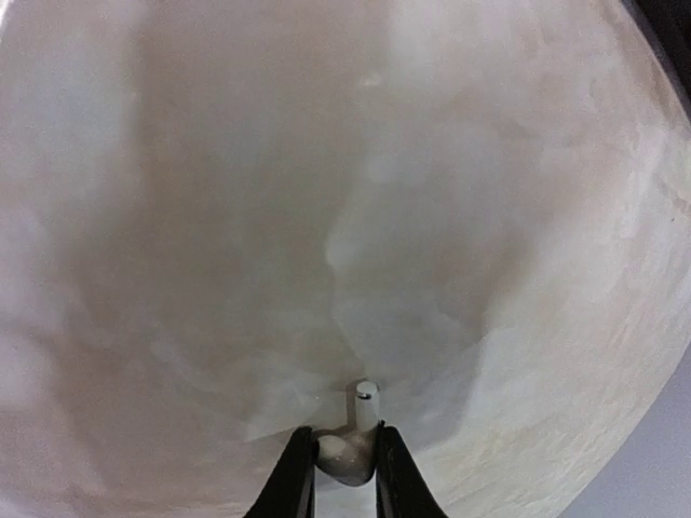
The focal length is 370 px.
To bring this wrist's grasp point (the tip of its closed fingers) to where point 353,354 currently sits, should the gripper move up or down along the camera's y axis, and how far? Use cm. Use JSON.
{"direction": "up", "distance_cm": 2.9}

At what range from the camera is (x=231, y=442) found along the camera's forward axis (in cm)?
8.7

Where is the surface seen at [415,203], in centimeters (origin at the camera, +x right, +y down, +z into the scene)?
(1.5, -1.1, 7.6)

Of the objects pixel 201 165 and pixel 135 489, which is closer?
pixel 201 165

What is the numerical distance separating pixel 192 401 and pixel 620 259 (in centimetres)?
14.5

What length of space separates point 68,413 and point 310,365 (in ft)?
0.21

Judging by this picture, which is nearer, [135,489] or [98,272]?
[98,272]

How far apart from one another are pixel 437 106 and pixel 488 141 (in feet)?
0.05

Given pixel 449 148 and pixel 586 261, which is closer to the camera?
pixel 449 148

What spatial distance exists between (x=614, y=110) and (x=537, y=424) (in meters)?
0.13

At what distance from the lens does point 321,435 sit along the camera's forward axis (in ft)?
0.31

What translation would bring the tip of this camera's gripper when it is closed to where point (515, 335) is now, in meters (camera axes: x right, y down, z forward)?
(0.053, -0.028, 0.010)

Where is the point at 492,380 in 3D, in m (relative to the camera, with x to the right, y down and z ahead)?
(0.049, 0.041, 0.108)

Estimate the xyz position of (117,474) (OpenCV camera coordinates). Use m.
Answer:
(-0.066, 0.065, 0.081)

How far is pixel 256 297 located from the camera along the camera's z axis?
0.07m

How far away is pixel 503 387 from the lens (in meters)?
0.11

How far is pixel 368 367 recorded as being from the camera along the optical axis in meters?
0.09

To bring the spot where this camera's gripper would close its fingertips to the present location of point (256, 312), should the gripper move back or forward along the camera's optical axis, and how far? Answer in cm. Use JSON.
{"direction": "back", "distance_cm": 1.8}

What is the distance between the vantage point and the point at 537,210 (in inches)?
3.42

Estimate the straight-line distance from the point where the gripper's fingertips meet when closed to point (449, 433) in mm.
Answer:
42

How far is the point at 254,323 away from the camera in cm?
7.5

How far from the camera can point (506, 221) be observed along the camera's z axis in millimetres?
85

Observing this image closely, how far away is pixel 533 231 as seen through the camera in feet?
0.29

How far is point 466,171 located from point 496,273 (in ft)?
0.10
